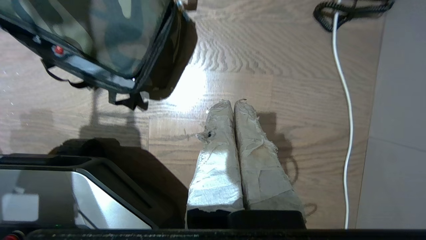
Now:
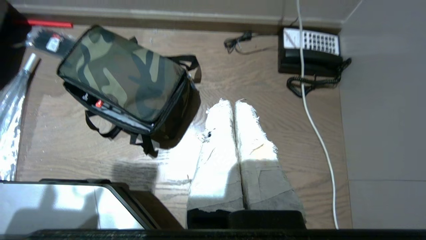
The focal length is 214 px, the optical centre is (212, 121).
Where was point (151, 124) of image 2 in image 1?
[132, 79]
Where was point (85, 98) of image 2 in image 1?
[37, 40]
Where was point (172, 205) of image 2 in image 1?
[169, 161]
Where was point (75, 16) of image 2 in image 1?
out of view
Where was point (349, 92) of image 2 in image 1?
[401, 26]
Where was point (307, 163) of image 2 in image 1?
[324, 117]
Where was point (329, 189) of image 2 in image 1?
[344, 145]
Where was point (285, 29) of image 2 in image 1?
out of view
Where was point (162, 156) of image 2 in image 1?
[153, 108]
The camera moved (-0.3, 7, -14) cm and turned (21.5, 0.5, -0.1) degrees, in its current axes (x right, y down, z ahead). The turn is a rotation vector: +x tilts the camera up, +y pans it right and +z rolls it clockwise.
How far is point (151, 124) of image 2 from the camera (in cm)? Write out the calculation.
Same point in image 1: (132, 79)
Lens distortion: small
With the camera's turn undone = (132, 79) rotated by (-21.5, -0.5, 0.1) degrees = (130, 160)
Shift in y = 160 - 124 = 36 px
Pixels from centre = 160 - 121 = 39 px
Depth = (focal length * move down - pixels from centre * move ahead) / shift = (214 * 7 - 39 * (-14)) / 36 = (1498 - (-546)) / 36 = 2044 / 36 = 56.8 cm
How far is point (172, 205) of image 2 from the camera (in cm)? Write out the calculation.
Same point in image 1: (169, 161)
Lens distortion: small
With the camera's turn undone = (169, 161) rotated by (-21.5, -0.5, 0.1) degrees = (160, 255)
Shift in y = 255 - 205 = 50 px
Pixels from centre = 255 - 121 = 134 px
Depth = (focal length * move down - pixels from centre * move ahead) / shift = (214 * 7 - 134 * (-14)) / 50 = (1498 - (-1876)) / 50 = 3374 / 50 = 67.5 cm
